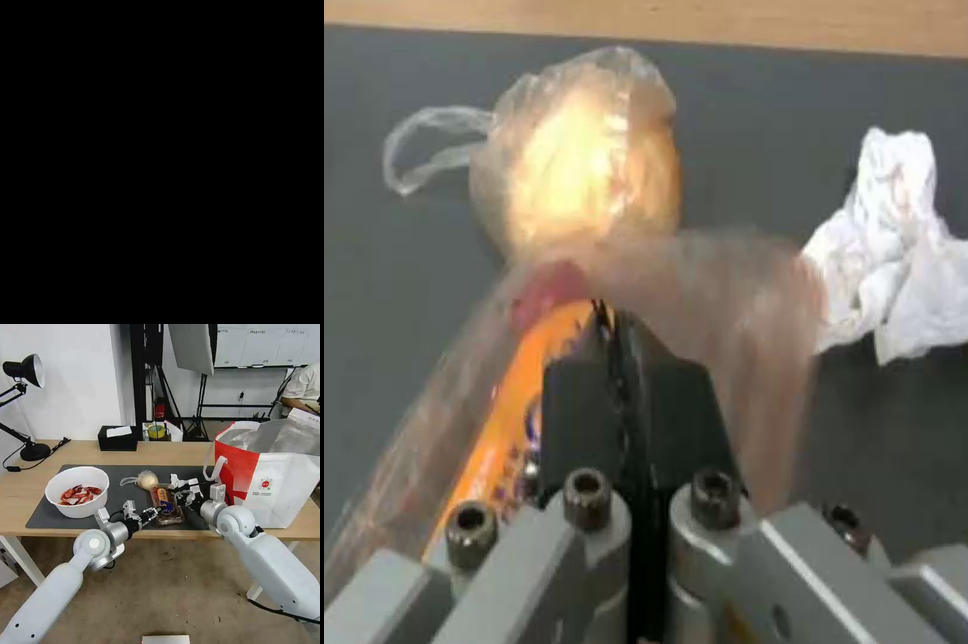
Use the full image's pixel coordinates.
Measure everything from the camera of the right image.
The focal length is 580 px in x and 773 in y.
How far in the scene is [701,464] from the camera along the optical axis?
3.99 inches

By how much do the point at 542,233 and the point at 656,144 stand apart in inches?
2.10

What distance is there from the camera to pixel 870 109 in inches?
11.72

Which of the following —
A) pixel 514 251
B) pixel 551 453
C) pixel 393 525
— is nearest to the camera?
pixel 551 453

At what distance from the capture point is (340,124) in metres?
0.387

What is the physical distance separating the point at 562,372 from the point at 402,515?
0.110 m

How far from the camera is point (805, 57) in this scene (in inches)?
13.39

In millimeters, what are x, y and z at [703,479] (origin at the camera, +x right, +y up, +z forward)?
(9, -19, 95)

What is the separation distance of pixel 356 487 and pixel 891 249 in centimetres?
19.6

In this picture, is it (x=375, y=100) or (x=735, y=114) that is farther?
(x=375, y=100)

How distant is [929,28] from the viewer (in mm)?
340

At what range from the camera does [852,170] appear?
0.270 metres

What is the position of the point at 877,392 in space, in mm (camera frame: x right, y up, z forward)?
(74, -17, 199)

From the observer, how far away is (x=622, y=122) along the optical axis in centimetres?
22.6

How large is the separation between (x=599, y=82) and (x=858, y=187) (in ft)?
0.342

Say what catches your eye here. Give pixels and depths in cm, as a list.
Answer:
- crumpled tissue (943, 275): 18.3 cm
- wrapped bun (585, 164): 22.1 cm

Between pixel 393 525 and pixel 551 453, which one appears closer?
pixel 551 453

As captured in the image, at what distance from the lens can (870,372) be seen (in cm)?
20.4
